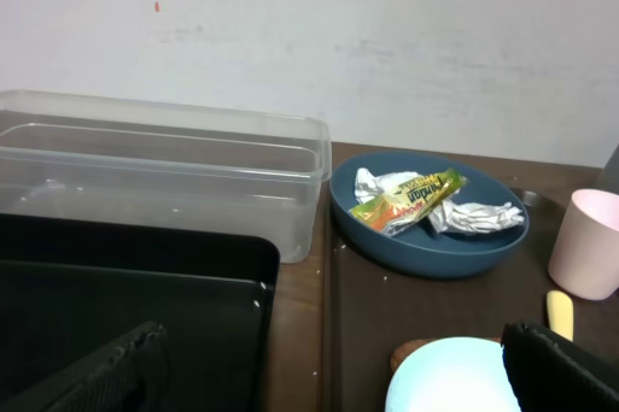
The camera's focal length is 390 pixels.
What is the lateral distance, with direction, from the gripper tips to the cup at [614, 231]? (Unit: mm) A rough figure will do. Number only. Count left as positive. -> -228
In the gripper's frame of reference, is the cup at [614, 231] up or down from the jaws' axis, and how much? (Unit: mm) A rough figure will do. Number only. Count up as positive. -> -88
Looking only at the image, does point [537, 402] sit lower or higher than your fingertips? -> lower
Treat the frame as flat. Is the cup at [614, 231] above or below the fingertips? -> above
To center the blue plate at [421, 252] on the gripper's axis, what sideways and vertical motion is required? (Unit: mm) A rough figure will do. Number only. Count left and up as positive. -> [-75, -114]
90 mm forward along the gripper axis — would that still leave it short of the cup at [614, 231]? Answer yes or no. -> yes
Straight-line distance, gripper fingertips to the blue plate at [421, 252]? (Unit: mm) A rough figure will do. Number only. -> 254
